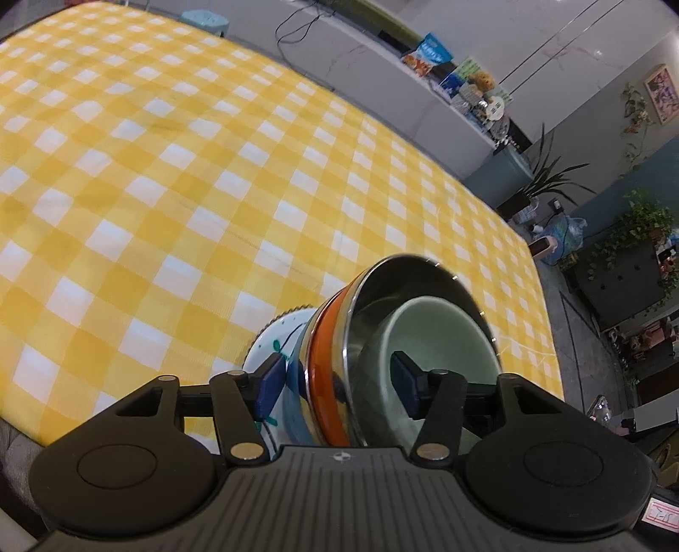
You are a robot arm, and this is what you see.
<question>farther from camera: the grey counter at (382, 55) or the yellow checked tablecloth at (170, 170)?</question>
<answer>Of the two, the grey counter at (382, 55) and the yellow checked tablecloth at (170, 170), the farther is the grey counter.</answer>
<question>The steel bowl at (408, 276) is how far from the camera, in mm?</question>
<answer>The distance from the camera to the steel bowl at (408, 276) is 168 millimetres.</answer>
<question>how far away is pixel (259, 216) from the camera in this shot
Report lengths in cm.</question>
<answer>Pixel (259, 216) is at a depth of 25.8 centimetres.</answer>
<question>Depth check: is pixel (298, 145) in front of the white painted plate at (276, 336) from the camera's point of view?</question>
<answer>no</answer>
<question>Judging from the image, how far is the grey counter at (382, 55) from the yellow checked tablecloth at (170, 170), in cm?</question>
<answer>The straight-line distance between the grey counter at (382, 55) and the yellow checked tablecloth at (170, 170) is 141.6 centimetres.</answer>
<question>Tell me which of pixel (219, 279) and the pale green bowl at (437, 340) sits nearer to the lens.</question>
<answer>Measured from the camera, the closer of pixel (219, 279) and the pale green bowl at (437, 340) is the pale green bowl at (437, 340).</answer>
